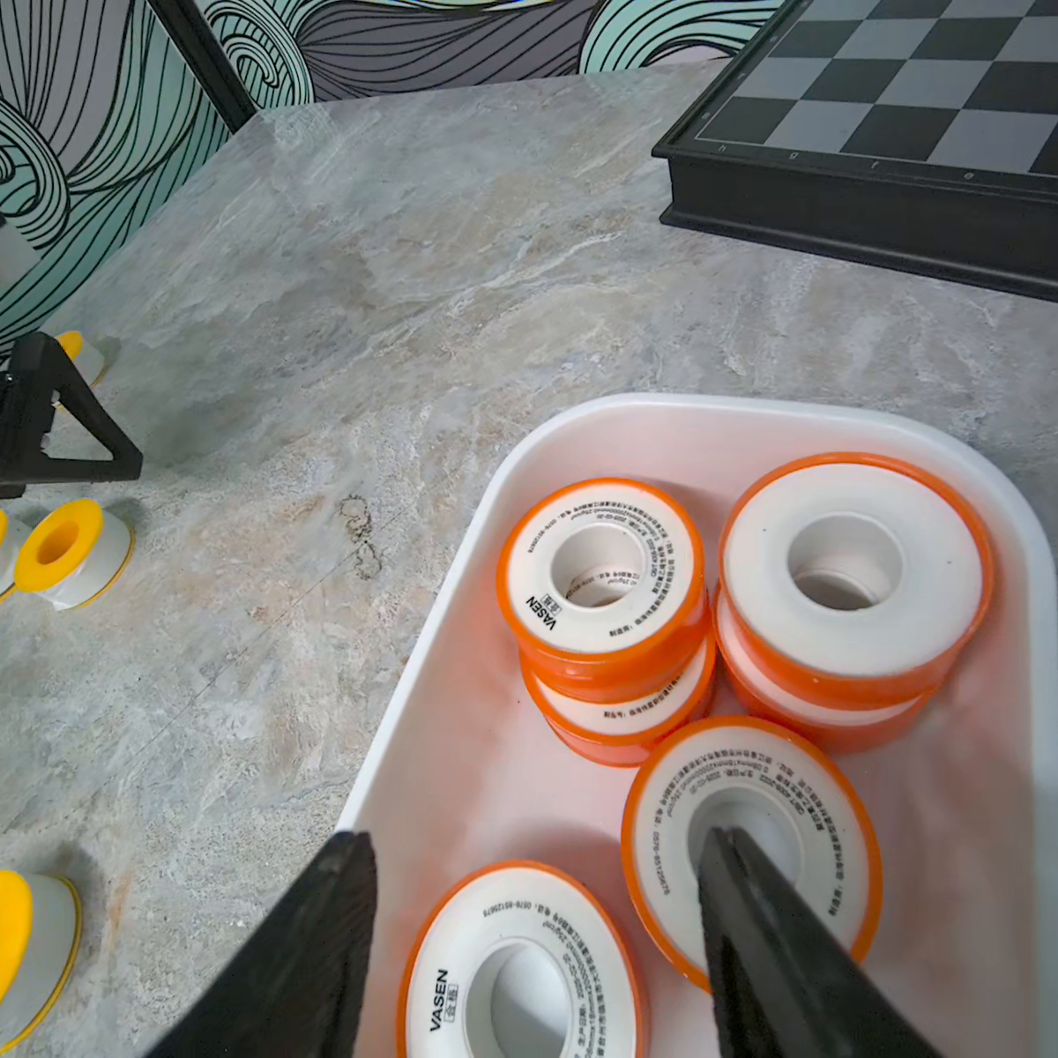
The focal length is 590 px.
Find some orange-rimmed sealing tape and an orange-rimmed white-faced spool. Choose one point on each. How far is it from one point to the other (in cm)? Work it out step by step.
Orange-rimmed sealing tape: at (856, 575), depth ≈ 18.7 cm
Orange-rimmed white-faced spool: at (521, 979), depth ≈ 18.2 cm
Offset across the image ≈ 15.6 cm
Depth offset = 18.7 - 18.2 = 0.5 cm
Distance = sqrt(offset across the image^2 + depth offset^2) = sqrt(15.6^2 + 0.5^2) = 15.6 cm
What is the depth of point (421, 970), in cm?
17.4
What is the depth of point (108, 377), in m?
0.472
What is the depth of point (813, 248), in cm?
31.7
